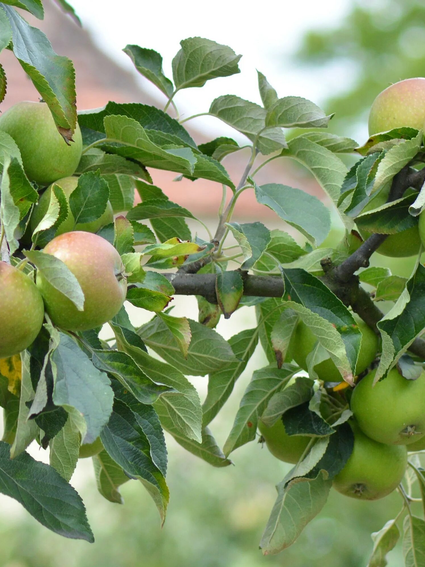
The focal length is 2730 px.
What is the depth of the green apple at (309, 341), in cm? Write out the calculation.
Edge pixels: (289, 349), (378, 349)
Actual span ≈ 6.1 cm
Span in pixels = 378 − 289 = 89 px
Distance from the camera = focal length × actual span ÷ span in pixels = 2730 × 6.1 ÷ 89 = 187.1 cm
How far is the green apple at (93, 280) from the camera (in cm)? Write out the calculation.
Edge pixels: (81, 230), (81, 331)
Actual span ≈ 6.1 cm
Span in pixels = 331 − 230 = 101 px
Distance from the camera = focal length × actual span ÷ span in pixels = 2730 × 6.1 ÷ 101 = 164.9 cm
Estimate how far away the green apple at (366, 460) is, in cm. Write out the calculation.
Edge pixels: (381, 442), (359, 499)
Actual span ≈ 4.2 cm
Span in pixels = √((381 − 359)² + (499 − 442)²) = 61 px
Distance from the camera = focal length × actual span ÷ span in pixels = 2730 × 4.2 ÷ 61 = 188.0 cm
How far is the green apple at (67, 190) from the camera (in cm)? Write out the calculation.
Edge pixels: (30, 218), (113, 218)
Actual span ≈ 5.4 cm
Span in pixels = 113 − 30 = 83 px
Distance from the camera = focal length × actual span ÷ span in pixels = 2730 × 5.4 ÷ 83 = 177.6 cm
